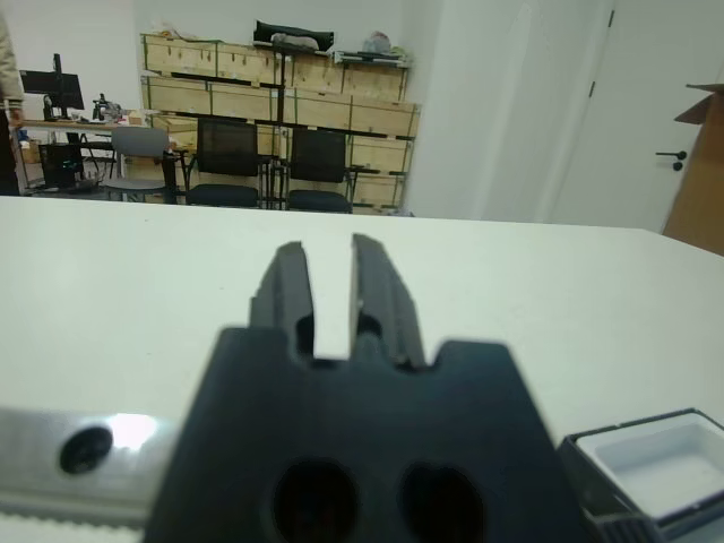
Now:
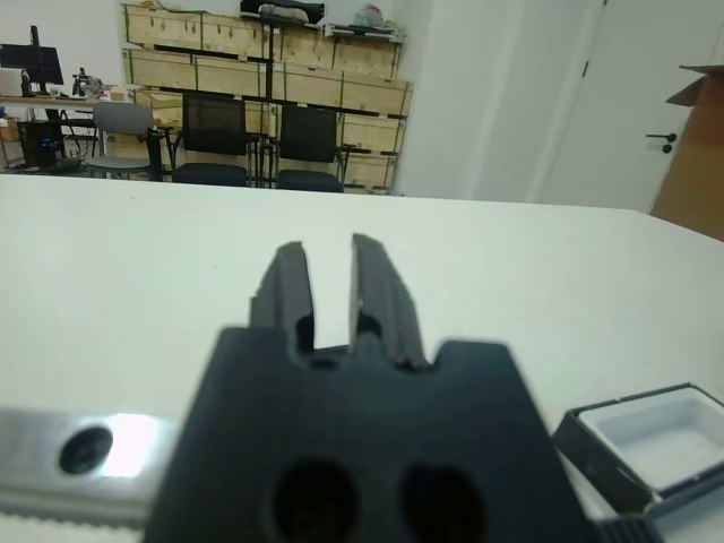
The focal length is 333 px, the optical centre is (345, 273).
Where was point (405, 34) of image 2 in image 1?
[412, 59]
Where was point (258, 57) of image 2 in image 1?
[270, 83]
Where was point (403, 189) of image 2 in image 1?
[411, 208]
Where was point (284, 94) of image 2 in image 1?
[295, 118]
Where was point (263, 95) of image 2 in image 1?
[274, 119]
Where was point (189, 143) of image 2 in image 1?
[203, 165]
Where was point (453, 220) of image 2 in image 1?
[457, 240]
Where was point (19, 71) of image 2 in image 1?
[42, 97]
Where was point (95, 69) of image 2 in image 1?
[114, 95]
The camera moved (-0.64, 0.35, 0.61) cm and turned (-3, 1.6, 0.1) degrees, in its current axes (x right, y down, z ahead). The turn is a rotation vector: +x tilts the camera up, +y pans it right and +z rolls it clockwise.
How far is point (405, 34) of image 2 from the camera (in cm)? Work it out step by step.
Match in image 1: (412, 59)
Lens distortion: small
Without the rotation = (412, 59) rotated by (3, -1.6, -0.1) degrees = (404, 35)
Shift in x = 404 − 405 = -1 px, too small to triangulate
Depth ≈ 296.9 cm
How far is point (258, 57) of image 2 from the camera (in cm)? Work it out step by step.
Match in image 1: (270, 83)
Lens distortion: small
Without the rotation = (270, 83) rotated by (3, -1.6, -0.1) degrees = (257, 58)
Shift in x = 257 − 258 = -1 px, too small to triangulate
Depth ≈ 291.0 cm
